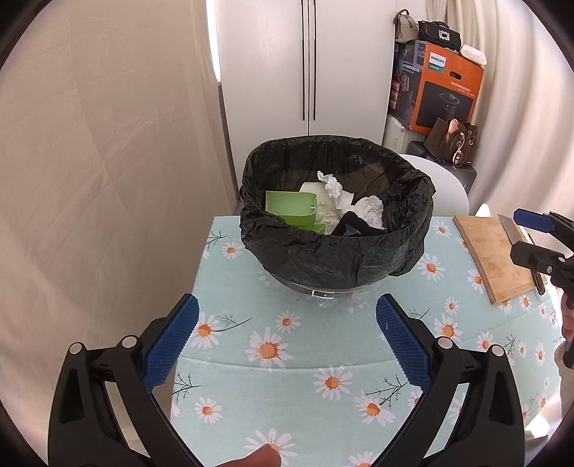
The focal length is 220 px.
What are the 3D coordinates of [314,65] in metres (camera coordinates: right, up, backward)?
(0.153, 0.920, -0.949)

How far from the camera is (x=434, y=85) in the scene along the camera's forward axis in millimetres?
732

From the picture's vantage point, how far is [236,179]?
1525 mm

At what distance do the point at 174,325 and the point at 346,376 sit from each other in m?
0.27

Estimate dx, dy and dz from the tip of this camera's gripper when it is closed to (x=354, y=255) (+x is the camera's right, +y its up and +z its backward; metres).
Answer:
(0.062, 0.015, -0.065)

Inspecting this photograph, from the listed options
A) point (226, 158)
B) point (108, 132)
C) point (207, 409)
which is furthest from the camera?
point (226, 158)

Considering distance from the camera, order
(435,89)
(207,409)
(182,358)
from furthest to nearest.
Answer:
1. (435,89)
2. (182,358)
3. (207,409)

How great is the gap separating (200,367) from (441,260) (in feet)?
1.59

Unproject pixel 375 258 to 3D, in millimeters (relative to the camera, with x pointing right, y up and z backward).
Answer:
(85, -24, -200)

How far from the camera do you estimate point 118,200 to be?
38.8 centimetres

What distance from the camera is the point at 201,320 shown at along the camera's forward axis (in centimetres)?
31.8

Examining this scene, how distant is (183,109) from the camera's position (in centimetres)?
65.1

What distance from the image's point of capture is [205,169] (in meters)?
0.91

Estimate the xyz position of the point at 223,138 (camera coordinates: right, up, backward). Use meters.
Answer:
(-0.376, 0.569, -1.200)

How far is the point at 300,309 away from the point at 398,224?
0.636 ft

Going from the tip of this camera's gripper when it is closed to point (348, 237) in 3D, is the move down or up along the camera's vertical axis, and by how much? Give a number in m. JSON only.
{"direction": "up", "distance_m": 0.031}

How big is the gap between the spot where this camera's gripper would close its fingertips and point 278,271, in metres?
0.10

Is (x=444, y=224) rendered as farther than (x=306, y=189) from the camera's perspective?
Yes

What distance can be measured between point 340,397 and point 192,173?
2.737 ft

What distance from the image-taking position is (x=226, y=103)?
3.638 feet

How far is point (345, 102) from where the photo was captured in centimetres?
110.8

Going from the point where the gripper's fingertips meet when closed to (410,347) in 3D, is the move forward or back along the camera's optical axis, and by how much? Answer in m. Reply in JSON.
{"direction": "back", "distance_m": 0.060}

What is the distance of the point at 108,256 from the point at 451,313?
0.68 meters

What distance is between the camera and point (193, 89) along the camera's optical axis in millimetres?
688

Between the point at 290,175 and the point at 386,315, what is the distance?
0.32 m

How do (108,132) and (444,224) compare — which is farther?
(444,224)

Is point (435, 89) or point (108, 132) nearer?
point (108, 132)
